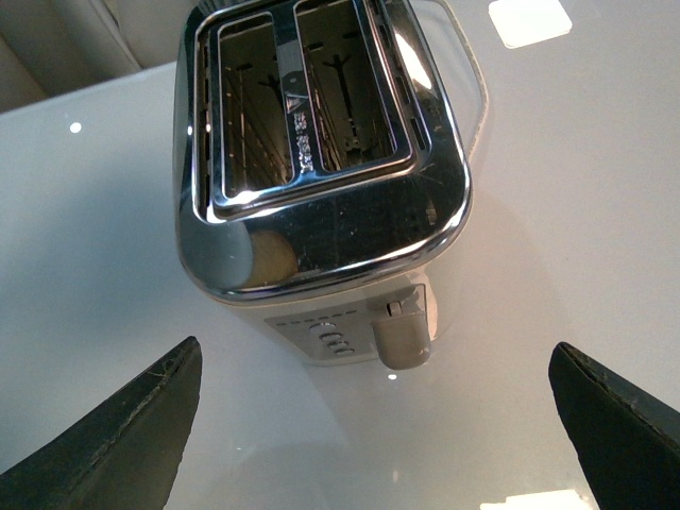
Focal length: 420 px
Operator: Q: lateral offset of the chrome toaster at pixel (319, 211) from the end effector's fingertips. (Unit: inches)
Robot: 0.7 inches to the left
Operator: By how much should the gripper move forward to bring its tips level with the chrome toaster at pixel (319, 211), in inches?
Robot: Approx. 4.2 inches
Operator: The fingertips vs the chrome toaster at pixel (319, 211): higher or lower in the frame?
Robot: Lower
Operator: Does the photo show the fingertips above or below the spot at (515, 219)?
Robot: Below
